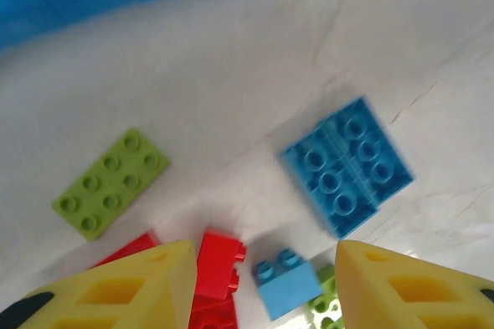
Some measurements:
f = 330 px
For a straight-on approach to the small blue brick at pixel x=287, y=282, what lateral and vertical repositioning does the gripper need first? 1.3 centimeters to the right / 7.8 centimeters down
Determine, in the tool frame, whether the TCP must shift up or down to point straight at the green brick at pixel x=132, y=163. down
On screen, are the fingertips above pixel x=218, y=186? no
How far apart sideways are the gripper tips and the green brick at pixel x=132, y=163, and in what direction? 7.9 centimeters to the left
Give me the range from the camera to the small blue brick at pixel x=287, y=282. 17.7 centimeters
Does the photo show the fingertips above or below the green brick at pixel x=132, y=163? below
